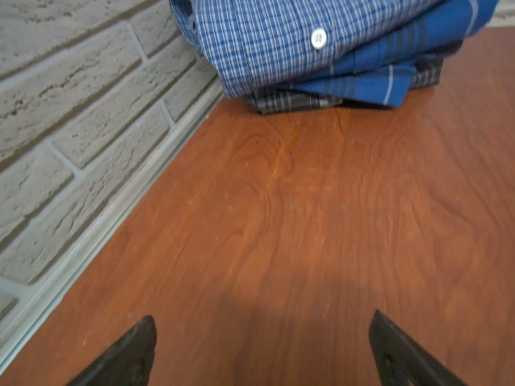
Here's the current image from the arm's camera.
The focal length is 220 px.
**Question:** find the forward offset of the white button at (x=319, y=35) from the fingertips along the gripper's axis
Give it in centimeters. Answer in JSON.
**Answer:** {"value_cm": 18.1}

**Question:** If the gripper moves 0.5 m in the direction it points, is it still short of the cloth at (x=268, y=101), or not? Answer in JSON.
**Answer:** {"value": false}

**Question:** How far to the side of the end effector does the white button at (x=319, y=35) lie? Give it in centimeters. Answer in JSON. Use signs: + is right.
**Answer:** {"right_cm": 5.4}

